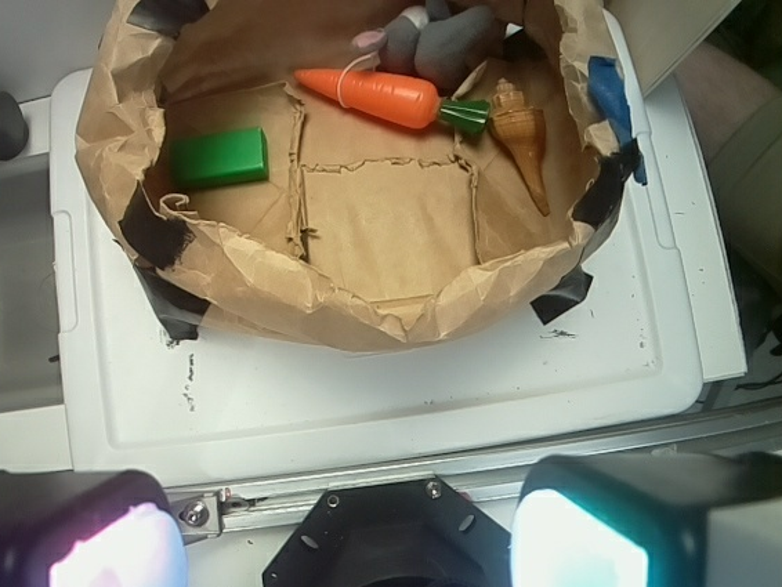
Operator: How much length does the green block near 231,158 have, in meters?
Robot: About 0.062 m, I think.
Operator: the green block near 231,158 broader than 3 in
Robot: nope
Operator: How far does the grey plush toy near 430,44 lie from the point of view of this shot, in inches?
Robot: Estimated at 10.1 in.
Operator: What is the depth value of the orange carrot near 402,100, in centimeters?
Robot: About 27.1 cm from the camera.
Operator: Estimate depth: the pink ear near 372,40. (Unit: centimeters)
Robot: It's roughly 25.3 cm from the lens.
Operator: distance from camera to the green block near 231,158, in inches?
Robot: About 11.1 in.
